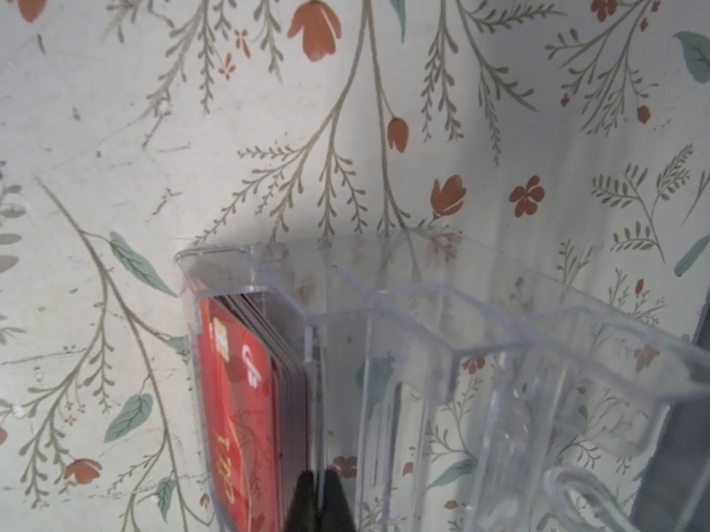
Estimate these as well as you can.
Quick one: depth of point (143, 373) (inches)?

around 5.3in

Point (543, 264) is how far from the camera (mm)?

around 196mm

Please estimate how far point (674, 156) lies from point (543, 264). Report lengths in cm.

around 8.1cm

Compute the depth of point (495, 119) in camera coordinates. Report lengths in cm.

around 15.8cm

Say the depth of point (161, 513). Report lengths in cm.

around 15.7cm

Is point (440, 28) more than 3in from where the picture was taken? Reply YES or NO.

YES

